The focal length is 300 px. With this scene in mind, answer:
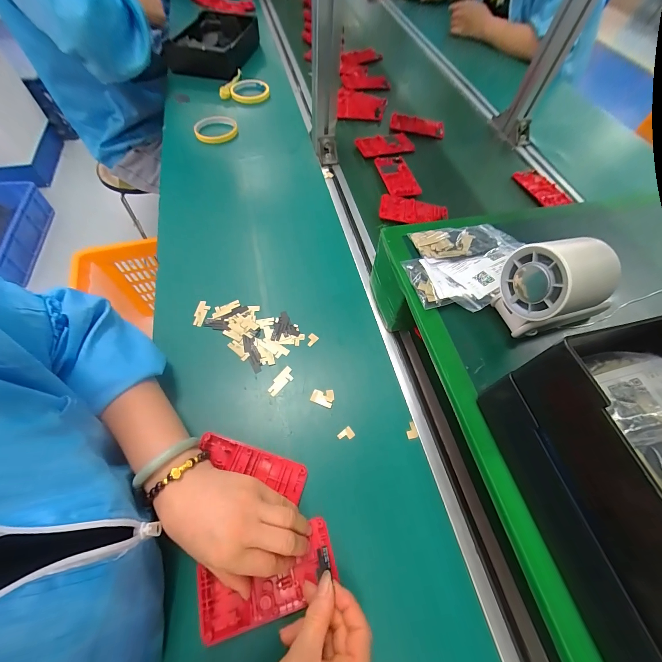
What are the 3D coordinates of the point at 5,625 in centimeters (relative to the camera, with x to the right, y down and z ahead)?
(-15.9, 14.4, 14.5)

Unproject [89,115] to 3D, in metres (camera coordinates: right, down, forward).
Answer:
(-0.644, -0.574, 0.790)

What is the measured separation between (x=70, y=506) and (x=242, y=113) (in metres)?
0.819

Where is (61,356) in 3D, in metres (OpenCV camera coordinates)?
(-0.254, 0.024, 0.280)

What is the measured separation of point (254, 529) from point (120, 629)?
3.77 inches

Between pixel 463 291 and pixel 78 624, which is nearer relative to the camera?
pixel 78 624

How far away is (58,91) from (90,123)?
8.0 cm

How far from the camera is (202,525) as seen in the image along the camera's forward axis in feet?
0.802

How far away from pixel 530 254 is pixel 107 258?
1.105 m

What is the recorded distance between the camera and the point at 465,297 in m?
0.295

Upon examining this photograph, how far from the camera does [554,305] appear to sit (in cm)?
22.9

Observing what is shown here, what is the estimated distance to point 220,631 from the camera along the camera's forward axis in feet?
0.837

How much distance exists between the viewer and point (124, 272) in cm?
97.7

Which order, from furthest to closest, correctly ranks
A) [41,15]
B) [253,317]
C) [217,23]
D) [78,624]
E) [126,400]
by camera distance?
1. [217,23]
2. [41,15]
3. [253,317]
4. [126,400]
5. [78,624]

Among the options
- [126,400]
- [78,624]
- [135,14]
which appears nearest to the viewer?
[78,624]

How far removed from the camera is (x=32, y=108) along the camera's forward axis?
1.608 metres

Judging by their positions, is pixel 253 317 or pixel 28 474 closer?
pixel 28 474

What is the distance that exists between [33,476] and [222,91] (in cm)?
85.0

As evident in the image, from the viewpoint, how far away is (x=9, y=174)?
1.464 m

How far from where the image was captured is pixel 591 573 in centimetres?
29.8

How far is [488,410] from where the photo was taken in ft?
1.203

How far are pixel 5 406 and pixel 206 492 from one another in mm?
154

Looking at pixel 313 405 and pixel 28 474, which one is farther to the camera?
pixel 313 405
